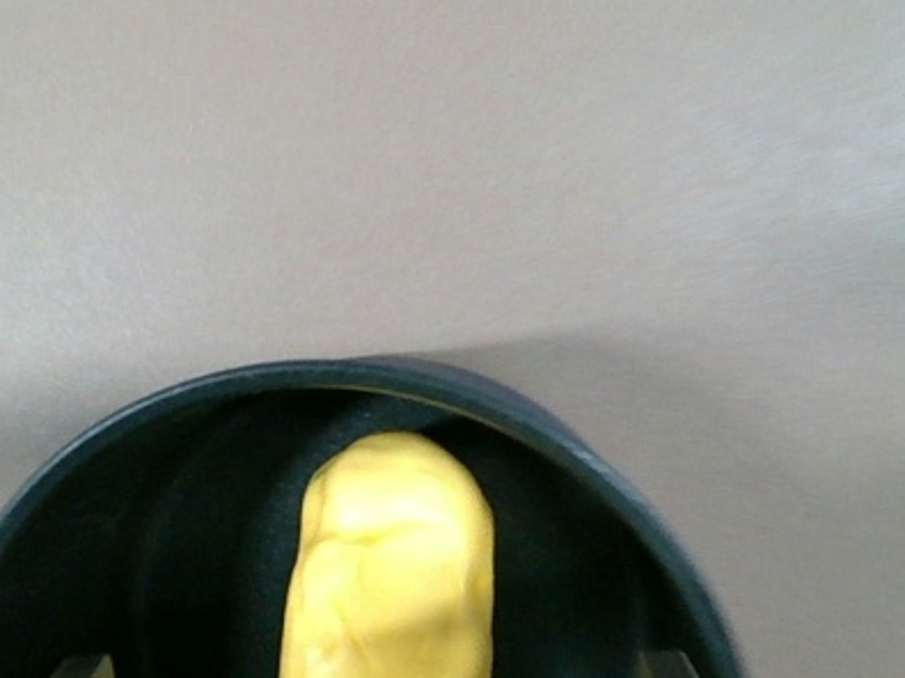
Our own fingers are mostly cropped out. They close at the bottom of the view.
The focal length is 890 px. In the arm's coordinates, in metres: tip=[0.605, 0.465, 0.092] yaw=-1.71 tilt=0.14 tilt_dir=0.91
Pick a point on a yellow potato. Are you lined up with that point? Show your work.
Yellow potato: at (388, 619)
Spot straight below the gripper: (409, 594)
Gap right in the picture ≈ -0.005 m
Gap up in the picture ≈ -0.006 m
Picture right, in the arm's axes = (cos(yaw), sin(yaw)) = (cos(-1.71), sin(-1.71)) = (-0.139, -0.990)
Picture up, in the arm's axes = (-sin(yaw), cos(yaw)) = (0.990, -0.139)
Move = gap right * picture right + gap up * picture up = -0.005 * (-0.139, -0.990) + (-0.006) * (0.990, -0.139) = (-0.005, 0.006) m
New position = tip + move = (0.605, 0.465) + (-0.005, 0.006) = (0.600, 0.471) m
Distance to move = sqrt((-0.005)^2 + 0.006^2) = 0.008 m
Lined up (within 0.02 m)? 0.008 < 0.02, so yes
